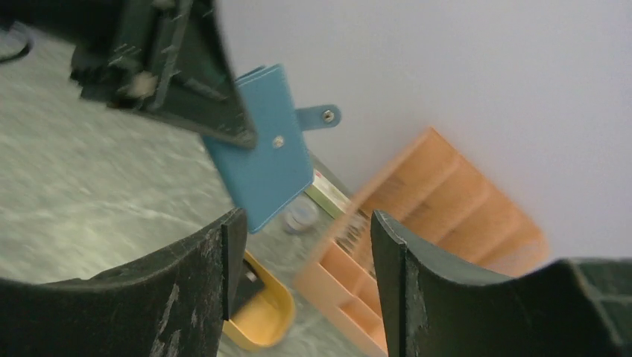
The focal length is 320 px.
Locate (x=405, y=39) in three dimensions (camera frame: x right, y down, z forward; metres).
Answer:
(0.173, -0.283, 0.662)

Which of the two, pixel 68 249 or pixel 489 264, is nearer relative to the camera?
pixel 68 249

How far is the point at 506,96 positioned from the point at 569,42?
0.124 meters

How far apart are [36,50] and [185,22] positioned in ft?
2.008

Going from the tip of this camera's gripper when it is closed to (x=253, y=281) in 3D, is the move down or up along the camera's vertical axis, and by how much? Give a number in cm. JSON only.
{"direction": "down", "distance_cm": 14.4}

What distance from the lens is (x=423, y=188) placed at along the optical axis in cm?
67.9

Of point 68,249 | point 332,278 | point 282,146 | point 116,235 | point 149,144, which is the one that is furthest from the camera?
point 149,144

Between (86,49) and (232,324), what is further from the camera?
(232,324)

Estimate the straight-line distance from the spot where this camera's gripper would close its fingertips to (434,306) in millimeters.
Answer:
89

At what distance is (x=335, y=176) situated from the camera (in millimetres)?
863

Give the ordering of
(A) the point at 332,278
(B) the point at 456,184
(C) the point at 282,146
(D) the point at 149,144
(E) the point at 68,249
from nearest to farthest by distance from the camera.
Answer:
(C) the point at 282,146
(E) the point at 68,249
(A) the point at 332,278
(D) the point at 149,144
(B) the point at 456,184

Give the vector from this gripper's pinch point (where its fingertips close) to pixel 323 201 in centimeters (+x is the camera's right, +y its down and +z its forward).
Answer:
(0.9, 3.6, 58.7)

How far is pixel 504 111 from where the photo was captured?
62.8 cm

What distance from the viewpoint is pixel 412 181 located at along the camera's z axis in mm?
732

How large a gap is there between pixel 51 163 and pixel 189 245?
50.3 cm

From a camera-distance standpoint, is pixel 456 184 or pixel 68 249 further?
pixel 456 184

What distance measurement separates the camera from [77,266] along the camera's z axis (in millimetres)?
403

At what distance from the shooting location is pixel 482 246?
0.669 m

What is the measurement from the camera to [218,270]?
0.105 meters

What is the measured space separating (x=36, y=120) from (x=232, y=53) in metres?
0.497

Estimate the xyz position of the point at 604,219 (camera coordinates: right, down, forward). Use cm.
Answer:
(54.5, 8.3, 61.7)

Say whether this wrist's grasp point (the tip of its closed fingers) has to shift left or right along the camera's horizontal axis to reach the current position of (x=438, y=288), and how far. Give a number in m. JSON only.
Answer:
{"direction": "right", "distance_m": 0.028}

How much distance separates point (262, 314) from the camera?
50.3 cm

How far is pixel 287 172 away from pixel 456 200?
22.05 inches

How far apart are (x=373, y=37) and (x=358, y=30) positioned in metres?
0.035

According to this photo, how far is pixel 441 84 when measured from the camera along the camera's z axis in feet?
2.172

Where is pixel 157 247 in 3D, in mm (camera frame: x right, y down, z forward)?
(-243, 104, 476)
